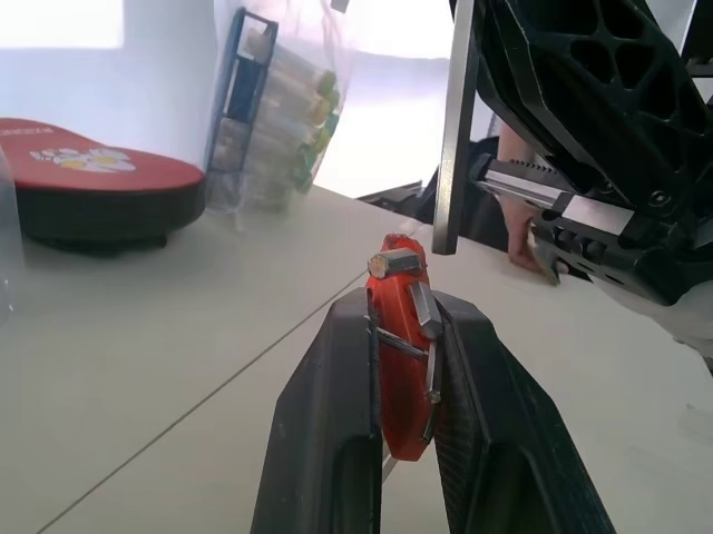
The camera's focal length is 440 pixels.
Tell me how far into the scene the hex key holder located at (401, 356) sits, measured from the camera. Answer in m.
About 0.080 m
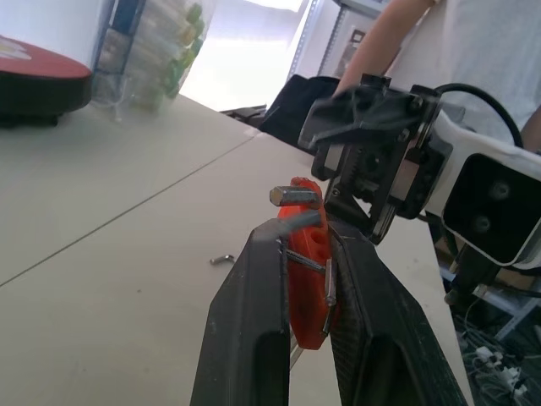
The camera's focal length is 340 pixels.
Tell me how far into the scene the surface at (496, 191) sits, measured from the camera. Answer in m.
About 0.146 m
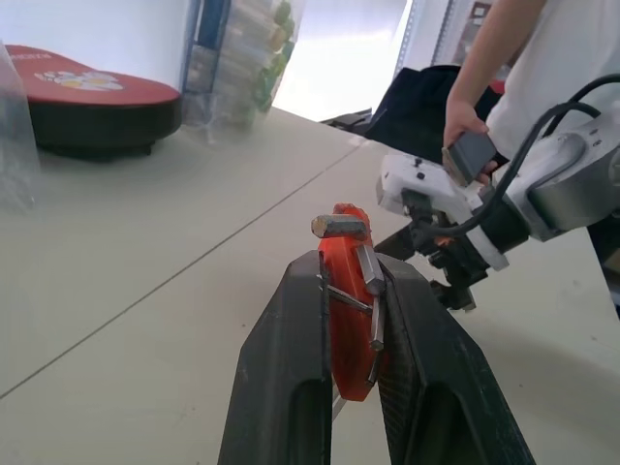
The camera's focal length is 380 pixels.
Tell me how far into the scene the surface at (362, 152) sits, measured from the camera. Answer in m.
About 0.679 m
